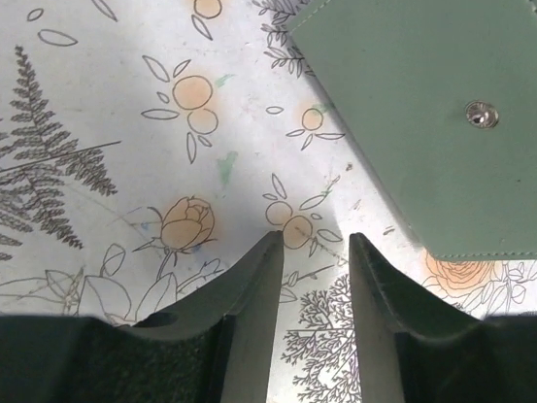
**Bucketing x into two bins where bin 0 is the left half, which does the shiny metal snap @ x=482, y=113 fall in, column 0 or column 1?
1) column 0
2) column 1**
2) column 1

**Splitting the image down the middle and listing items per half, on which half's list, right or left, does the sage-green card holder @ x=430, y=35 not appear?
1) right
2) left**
2) left

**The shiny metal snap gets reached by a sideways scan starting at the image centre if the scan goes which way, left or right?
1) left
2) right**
2) right

